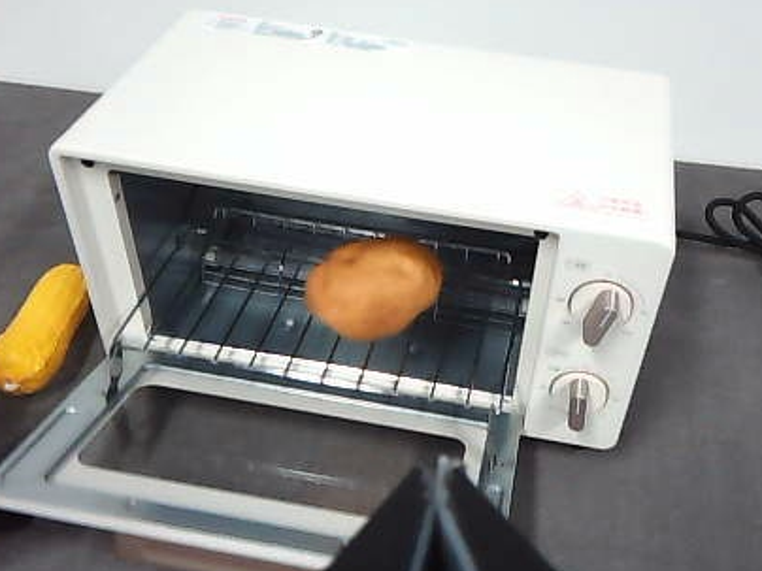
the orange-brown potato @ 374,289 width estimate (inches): 3.4
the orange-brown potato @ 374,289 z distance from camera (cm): 51.8
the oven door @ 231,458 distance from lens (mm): 578
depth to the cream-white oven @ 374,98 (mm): 549
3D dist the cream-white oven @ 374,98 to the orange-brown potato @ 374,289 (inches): 5.0
